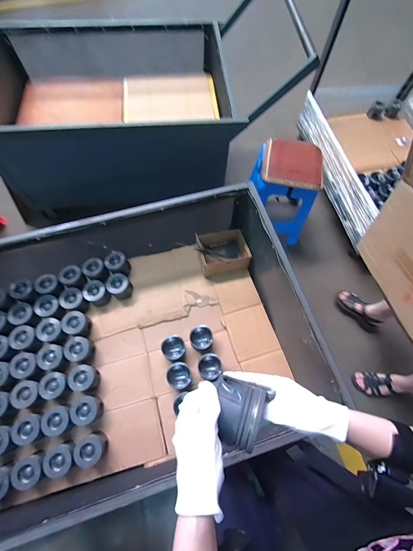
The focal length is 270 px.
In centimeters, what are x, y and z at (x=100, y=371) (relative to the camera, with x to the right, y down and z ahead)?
(-39.2, 35.4, 99.1)

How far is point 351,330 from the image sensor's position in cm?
141.1

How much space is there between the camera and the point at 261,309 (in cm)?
107.8

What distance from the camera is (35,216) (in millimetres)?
1549

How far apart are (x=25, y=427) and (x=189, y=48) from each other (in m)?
1.828

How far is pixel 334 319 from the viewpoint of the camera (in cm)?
145.0

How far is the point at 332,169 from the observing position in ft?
4.911

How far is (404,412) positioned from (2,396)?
1834mm

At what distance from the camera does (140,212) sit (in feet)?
2.957

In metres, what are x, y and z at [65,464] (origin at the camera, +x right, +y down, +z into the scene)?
(-0.432, 0.579, 0.823)

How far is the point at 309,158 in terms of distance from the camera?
122.8cm

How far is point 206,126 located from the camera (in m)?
1.130

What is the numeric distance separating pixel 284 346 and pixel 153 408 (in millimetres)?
522

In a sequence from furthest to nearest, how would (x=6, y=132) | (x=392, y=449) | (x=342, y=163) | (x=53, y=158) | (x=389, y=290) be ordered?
(x=342, y=163) > (x=53, y=158) > (x=6, y=132) > (x=389, y=290) > (x=392, y=449)

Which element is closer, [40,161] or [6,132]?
[6,132]

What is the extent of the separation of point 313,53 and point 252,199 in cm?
50.6

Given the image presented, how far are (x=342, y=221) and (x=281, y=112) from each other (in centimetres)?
82.0

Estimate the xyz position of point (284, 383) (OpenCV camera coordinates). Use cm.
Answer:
(11.5, 16.0, 39.6)

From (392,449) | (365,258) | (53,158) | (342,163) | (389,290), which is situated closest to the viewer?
(392,449)

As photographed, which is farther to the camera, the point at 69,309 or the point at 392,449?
the point at 69,309

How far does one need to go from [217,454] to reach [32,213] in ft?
5.475

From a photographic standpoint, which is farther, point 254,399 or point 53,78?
point 53,78

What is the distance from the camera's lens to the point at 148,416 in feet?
3.051
